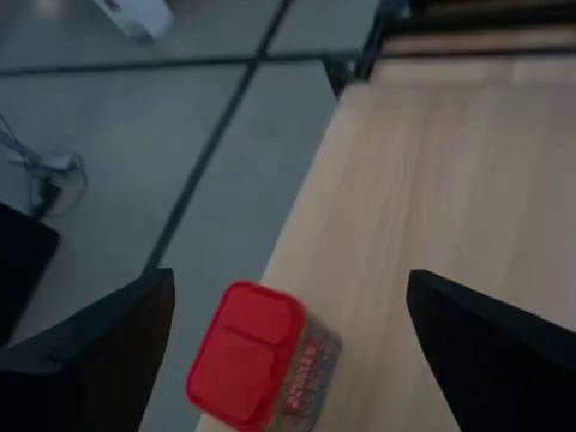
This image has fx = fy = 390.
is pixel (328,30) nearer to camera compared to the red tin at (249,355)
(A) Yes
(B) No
B
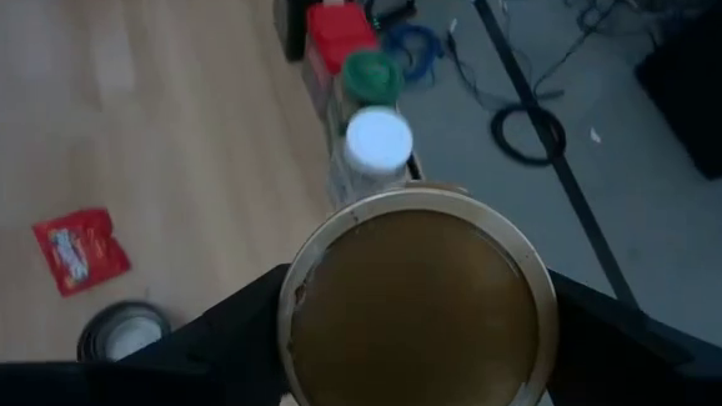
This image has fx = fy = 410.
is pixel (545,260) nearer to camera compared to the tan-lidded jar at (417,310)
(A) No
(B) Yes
A
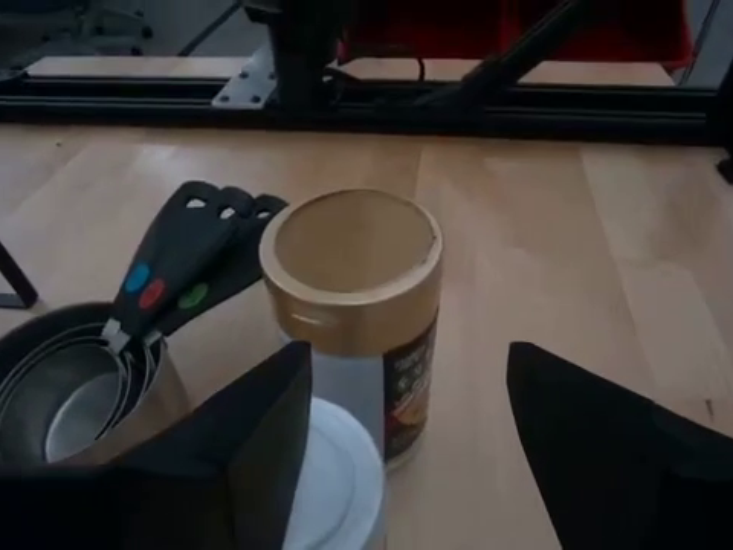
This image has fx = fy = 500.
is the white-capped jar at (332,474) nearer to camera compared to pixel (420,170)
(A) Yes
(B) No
A
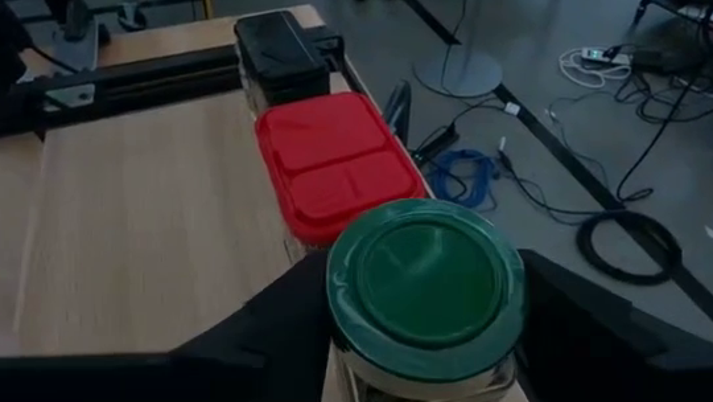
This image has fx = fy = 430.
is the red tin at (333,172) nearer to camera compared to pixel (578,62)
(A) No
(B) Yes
B
